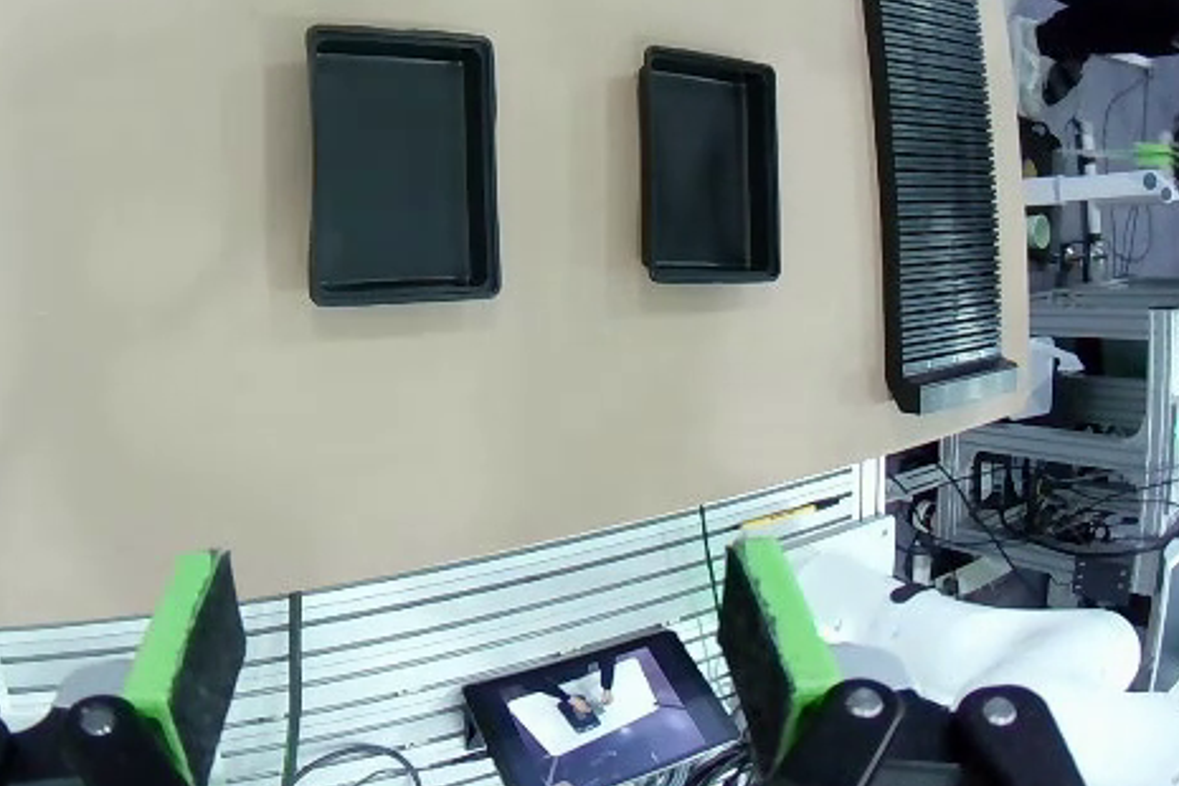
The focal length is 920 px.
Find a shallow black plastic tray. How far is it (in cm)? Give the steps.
Position in the image: (404, 100)
Edge pixels: (316, 167), (494, 165)
Size in pixels = √((494 − 316)² + (167 − 165)²) = 178 px
Actual size ≈ 12.7 cm
Depth = focal length × actual size / size in pixels = 920 × 12.7 / 178 = 65.6 cm
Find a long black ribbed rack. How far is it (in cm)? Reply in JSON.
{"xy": [926, 62], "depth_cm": 85.6}
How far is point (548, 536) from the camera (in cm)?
70.7
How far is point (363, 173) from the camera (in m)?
0.641
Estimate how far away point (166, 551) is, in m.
0.589
